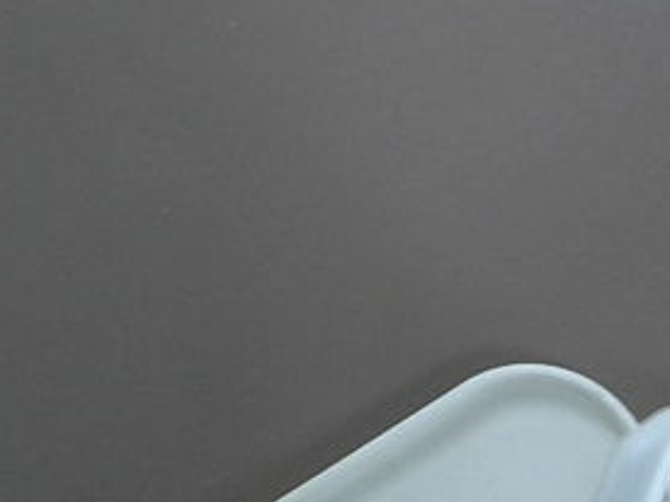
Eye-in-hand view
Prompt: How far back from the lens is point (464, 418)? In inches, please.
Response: Around 12.4in

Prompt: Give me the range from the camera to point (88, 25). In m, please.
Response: Around 0.366m

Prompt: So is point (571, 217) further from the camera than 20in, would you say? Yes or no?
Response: No

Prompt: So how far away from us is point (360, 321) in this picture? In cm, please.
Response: Around 33.1cm

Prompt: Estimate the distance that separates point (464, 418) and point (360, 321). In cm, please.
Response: Around 4.2cm

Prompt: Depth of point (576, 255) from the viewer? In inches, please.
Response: Around 12.6in

